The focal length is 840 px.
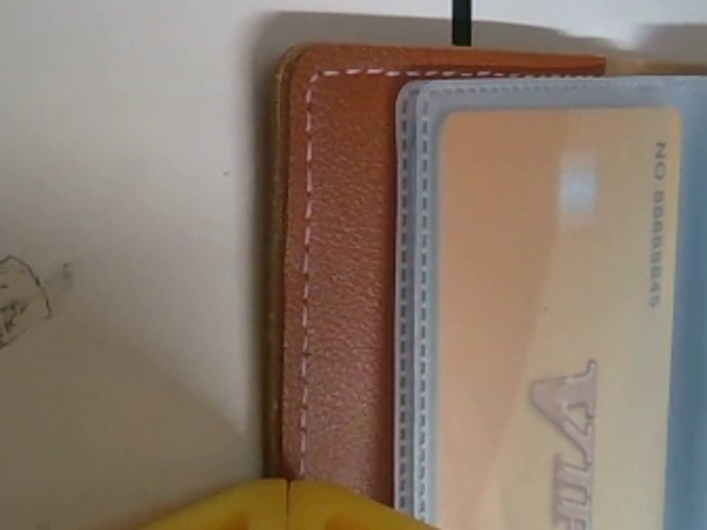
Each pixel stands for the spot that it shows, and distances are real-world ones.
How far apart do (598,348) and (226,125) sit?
0.205 feet

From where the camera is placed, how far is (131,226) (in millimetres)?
79

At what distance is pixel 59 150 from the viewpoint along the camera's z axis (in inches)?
2.86

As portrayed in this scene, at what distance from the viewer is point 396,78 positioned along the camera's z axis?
0.090 metres

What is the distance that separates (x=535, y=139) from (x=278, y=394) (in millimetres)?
43

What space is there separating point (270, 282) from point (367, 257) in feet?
0.036

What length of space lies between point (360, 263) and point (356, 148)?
0.041ft

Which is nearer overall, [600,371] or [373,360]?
[373,360]

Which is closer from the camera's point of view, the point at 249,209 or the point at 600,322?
the point at 249,209

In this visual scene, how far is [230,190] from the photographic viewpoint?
0.284ft

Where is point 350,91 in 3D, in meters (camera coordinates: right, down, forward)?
(0.000, -0.018, 0.086)

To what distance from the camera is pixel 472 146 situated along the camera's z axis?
0.095 m

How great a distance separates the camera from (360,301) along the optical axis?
3.58 inches

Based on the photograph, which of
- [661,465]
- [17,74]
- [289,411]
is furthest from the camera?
[661,465]

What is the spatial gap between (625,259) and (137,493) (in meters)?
0.074

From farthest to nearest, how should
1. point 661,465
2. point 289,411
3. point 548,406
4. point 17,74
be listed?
point 661,465 → point 548,406 → point 289,411 → point 17,74

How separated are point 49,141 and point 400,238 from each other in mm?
39

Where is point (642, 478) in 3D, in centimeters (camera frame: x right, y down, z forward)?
(4.3, 3.2, 13.2)

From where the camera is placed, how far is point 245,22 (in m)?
0.085

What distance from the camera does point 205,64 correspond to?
8.2 centimetres

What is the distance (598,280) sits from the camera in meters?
0.116

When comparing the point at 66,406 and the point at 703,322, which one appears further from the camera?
the point at 703,322

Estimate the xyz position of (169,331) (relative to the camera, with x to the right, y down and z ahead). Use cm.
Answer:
(-1.9, 0.7, 8.4)
